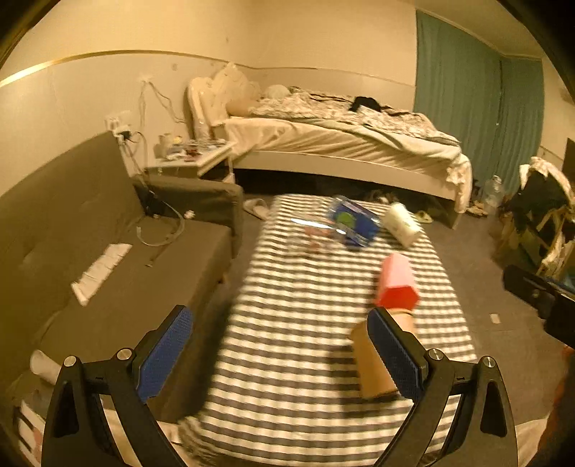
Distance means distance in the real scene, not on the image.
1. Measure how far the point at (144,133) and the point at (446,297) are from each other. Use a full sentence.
The actual distance between the point at (144,133) and the point at (446,297) is close to 143.6 cm.
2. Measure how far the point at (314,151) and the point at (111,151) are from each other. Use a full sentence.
The actual distance between the point at (314,151) and the point at (111,151) is close to 118.6 cm.
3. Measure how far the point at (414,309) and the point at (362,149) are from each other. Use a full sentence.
The actual distance between the point at (414,309) and the point at (362,149) is close to 125.3 cm.
